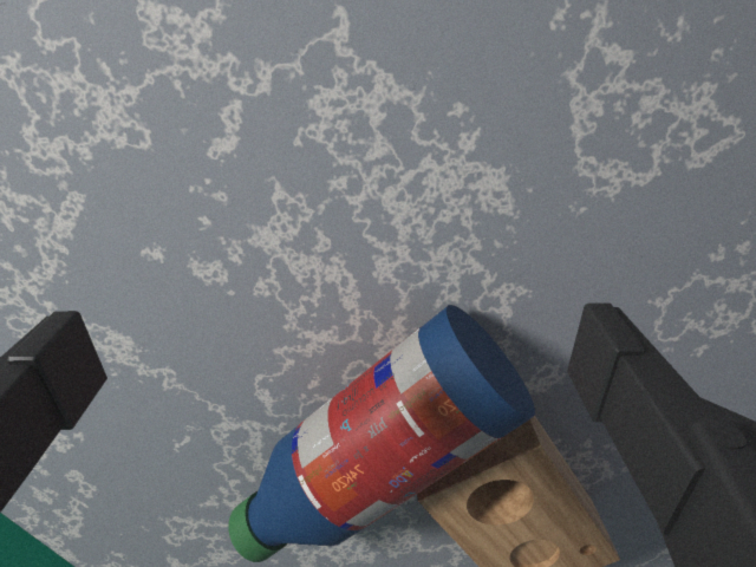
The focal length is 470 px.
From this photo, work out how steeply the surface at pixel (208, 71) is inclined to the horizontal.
0 deg

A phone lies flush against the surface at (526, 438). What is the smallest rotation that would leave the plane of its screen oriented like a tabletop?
90 deg

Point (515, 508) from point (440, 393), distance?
10 cm

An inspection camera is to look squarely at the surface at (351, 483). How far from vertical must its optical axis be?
20 deg

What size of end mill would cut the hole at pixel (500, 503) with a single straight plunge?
3 cm

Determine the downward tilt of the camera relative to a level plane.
63 deg

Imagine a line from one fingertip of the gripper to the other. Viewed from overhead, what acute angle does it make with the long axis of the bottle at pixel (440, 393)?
43 deg

